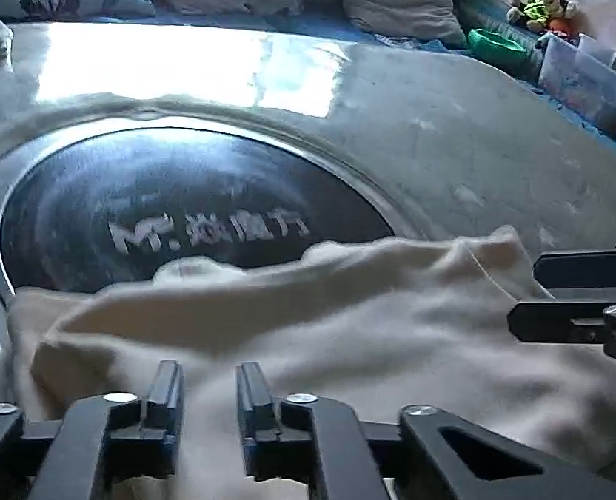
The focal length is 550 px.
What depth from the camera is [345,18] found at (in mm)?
2217

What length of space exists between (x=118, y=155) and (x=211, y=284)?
15.3 cm

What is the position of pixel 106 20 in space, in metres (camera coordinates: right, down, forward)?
(-0.592, -0.705, 1.483)

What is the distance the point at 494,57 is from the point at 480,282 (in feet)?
7.261

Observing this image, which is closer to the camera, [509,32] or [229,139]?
[229,139]

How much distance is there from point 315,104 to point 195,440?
1.196 feet

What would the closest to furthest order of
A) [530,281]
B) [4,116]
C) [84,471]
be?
[84,471], [530,281], [4,116]

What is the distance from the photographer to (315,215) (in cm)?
34.0

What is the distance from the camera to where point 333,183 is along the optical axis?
37.7cm

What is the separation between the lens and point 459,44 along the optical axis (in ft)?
7.486

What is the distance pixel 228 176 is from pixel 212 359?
170 millimetres

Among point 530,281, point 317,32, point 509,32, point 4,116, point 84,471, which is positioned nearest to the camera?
point 84,471

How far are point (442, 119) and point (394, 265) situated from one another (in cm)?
30.8

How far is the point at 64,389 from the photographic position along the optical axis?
6.84 inches

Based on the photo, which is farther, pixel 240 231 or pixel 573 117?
pixel 573 117

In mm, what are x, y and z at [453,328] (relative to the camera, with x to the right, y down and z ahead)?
(71, 38, 259)

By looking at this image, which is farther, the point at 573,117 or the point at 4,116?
the point at 573,117

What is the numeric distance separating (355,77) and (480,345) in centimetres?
38.9

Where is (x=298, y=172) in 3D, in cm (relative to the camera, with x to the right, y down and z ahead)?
(-0.6, -5.3, 37.6)

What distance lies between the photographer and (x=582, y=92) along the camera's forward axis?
1.989m

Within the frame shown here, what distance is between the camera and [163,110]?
15.37 inches

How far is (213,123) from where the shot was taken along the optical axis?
399mm

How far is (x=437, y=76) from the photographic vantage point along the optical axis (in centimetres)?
66.4
